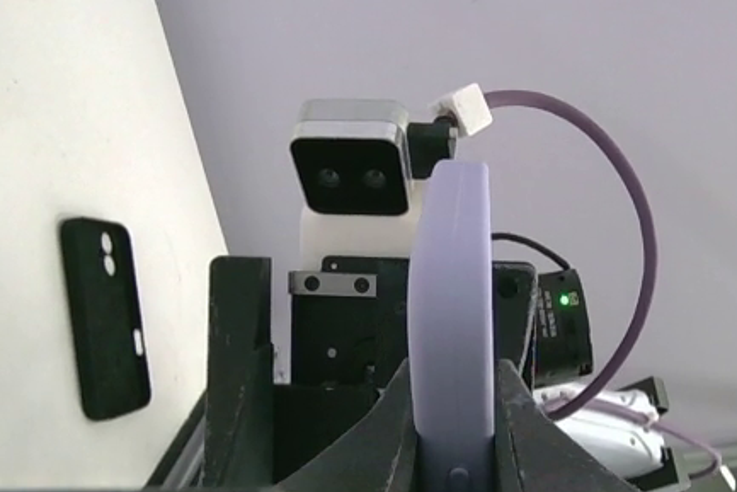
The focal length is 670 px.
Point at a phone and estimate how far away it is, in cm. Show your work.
Position in the image: (97, 256)
Opposite edges: (93, 220), (118, 415)
Size in pixels = √((118 − 93)² + (415 − 220)²) = 197 px
Real size ≈ 14.6 cm
Distance = focal length × real size ÷ size in pixels = 670 × 14.6 ÷ 197 = 49.7 cm
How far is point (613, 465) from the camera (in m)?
0.490
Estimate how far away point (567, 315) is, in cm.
32.2
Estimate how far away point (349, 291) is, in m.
0.262
